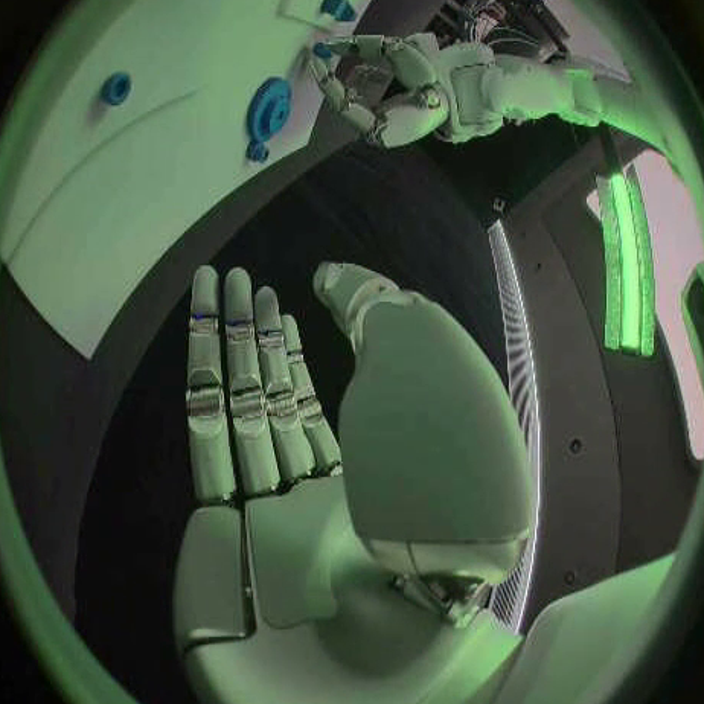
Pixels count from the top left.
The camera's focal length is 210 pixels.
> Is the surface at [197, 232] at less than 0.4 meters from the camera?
yes
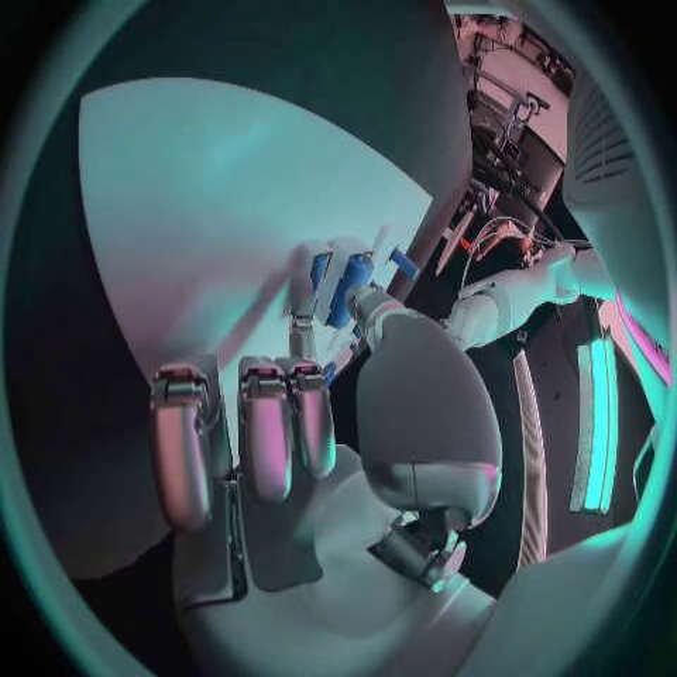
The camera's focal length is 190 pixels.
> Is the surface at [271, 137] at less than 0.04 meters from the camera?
no
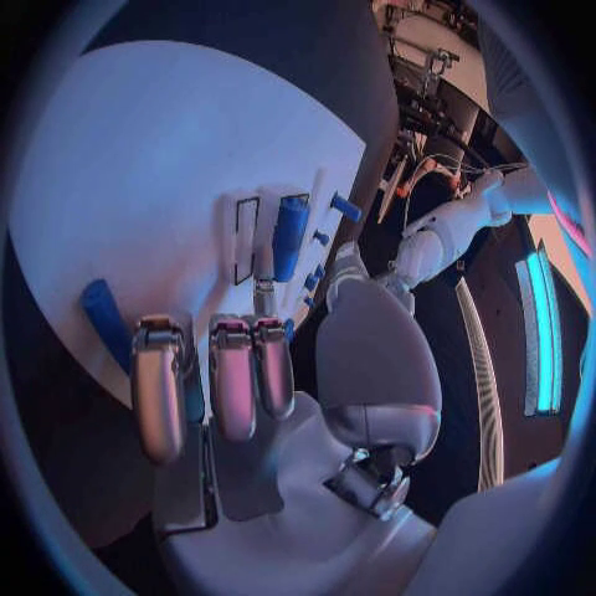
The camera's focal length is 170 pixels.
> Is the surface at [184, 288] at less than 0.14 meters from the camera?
yes
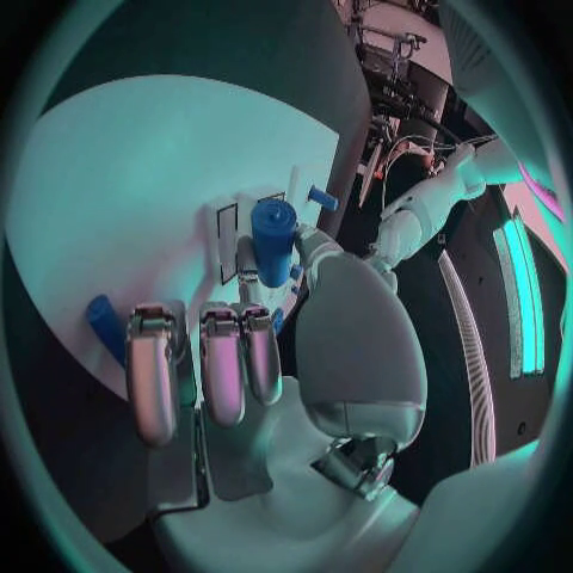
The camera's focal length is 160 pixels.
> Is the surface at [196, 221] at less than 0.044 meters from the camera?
no
